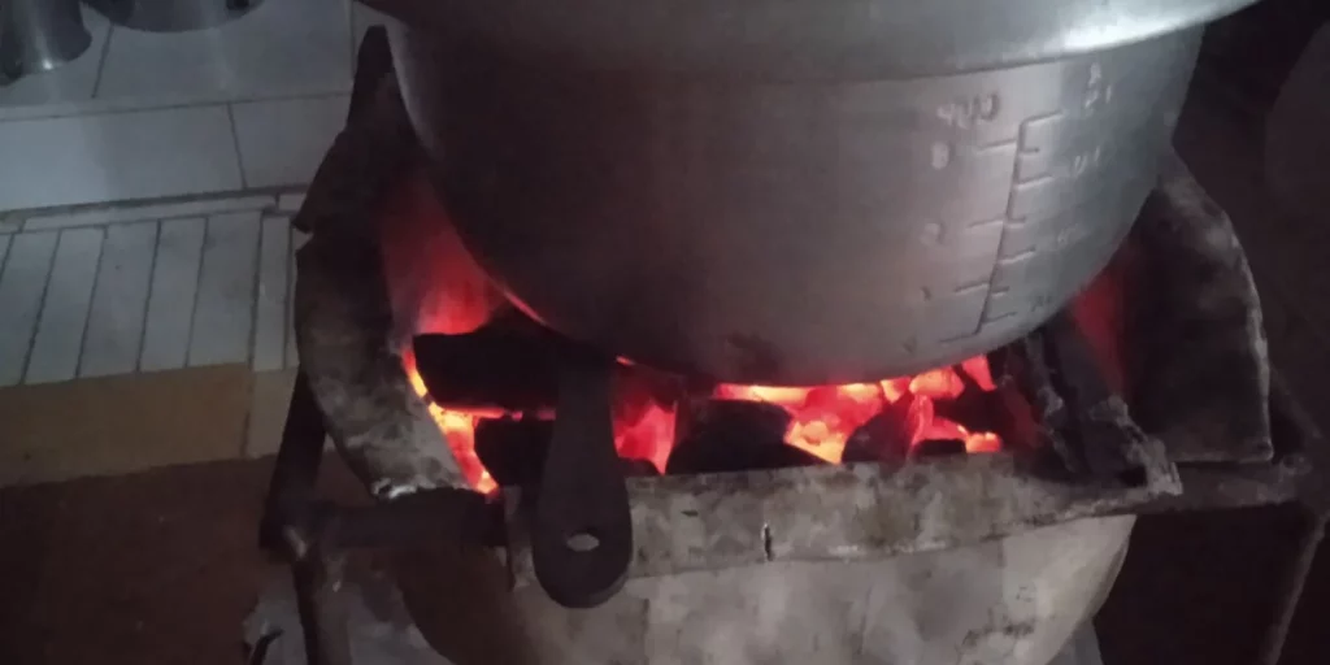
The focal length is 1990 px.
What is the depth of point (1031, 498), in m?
0.650
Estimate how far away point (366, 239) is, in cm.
76.5
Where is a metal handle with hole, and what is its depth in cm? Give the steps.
Position in the image: (582, 495)
Edges: (578, 607), (585, 356)
Apparent span = √((585 − 578)² + (607 − 356)²) = 251 px
Physical span ≈ 8.0 cm
Depth = focal length × physical span ÷ apparent span = 1990 × 8.0 ÷ 251 = 63.4 cm
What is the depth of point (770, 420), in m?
0.729
